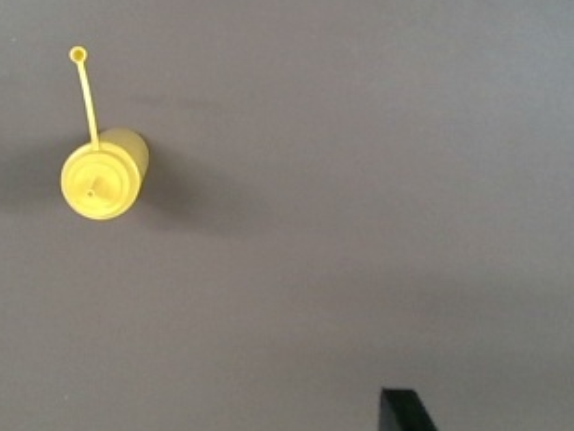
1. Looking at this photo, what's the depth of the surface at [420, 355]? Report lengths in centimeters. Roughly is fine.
It's 62 cm away.
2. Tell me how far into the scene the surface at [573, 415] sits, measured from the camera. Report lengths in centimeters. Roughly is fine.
I'd estimate 65 cm.
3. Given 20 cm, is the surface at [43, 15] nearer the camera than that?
No
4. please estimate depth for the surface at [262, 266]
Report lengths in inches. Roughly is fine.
23 in.
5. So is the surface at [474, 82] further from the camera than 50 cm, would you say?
Yes
